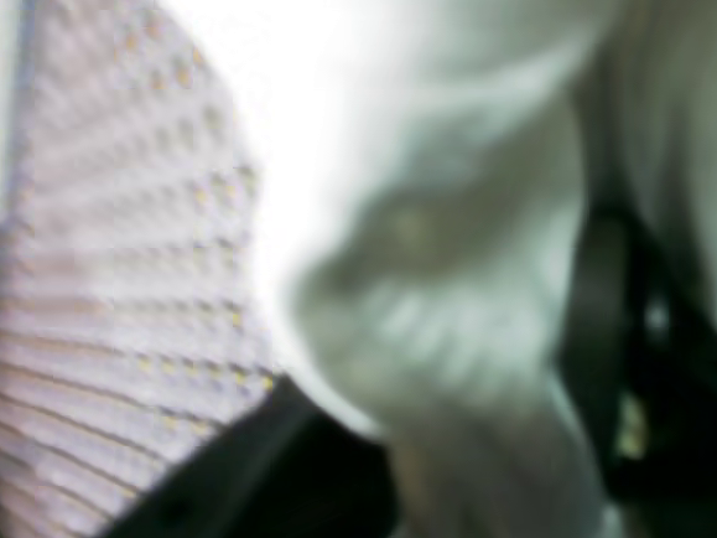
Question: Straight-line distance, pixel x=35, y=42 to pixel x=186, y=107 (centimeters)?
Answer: My estimate is 27.8 cm.

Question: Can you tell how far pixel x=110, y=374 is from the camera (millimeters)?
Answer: Approximately 447 mm.

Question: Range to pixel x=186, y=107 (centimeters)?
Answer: It's 32.0 cm away.

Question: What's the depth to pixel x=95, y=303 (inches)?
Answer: About 18.1 in from the camera.

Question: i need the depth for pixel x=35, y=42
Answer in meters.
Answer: Looks like 0.540 m.

